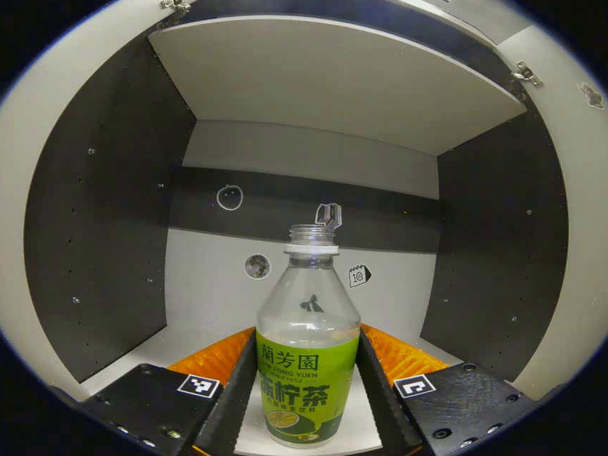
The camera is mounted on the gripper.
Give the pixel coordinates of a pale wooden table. no pale wooden table visible
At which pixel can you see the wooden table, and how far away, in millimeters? not found
